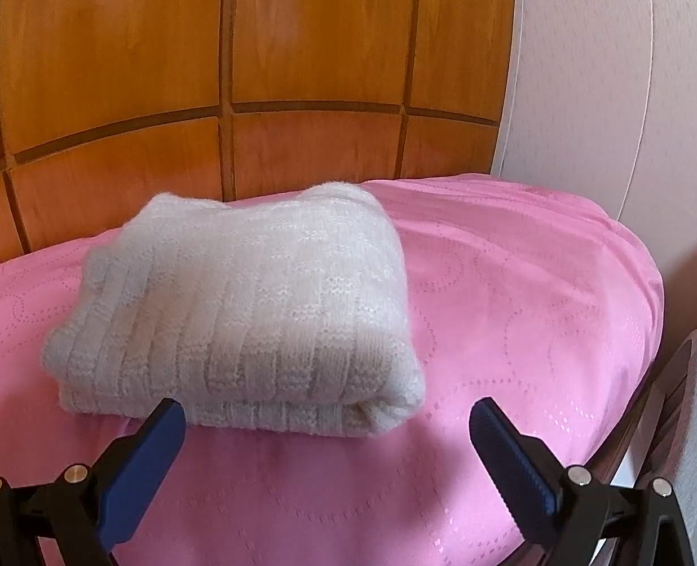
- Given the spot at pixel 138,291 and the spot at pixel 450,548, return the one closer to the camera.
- the spot at pixel 450,548
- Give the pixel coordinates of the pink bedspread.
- 494,323
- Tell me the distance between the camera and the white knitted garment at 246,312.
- approx. 0.17 metres
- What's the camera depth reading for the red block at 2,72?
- red block not found
